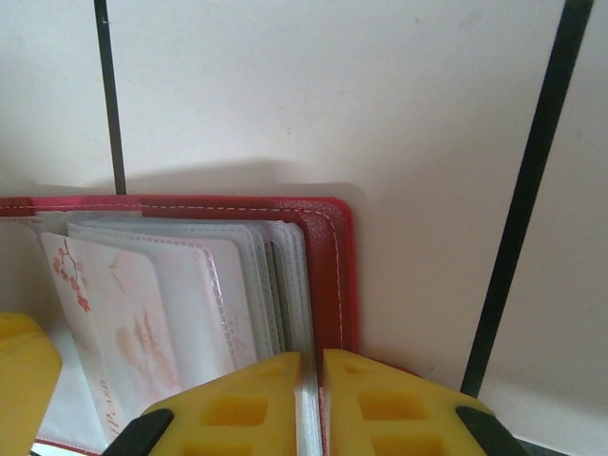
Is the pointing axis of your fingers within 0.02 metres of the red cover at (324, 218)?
no

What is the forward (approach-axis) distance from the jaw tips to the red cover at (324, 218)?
0.8 centimetres

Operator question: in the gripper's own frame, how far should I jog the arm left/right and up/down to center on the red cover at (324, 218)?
right 0.3 centimetres, then up 3.7 centimetres

